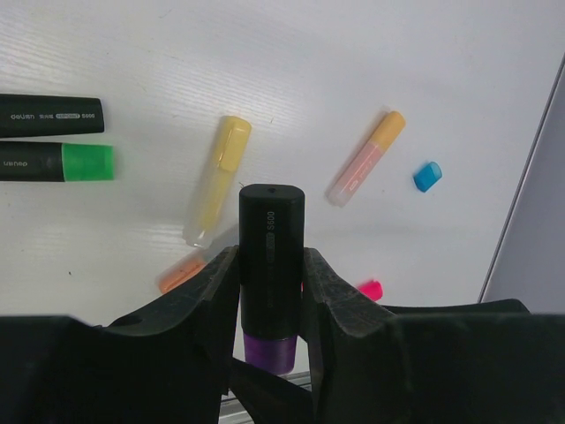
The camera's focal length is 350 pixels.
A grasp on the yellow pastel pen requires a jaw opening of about 2.2 cm.
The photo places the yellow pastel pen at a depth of 28.7 cm.
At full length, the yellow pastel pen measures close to 11.8 cm.
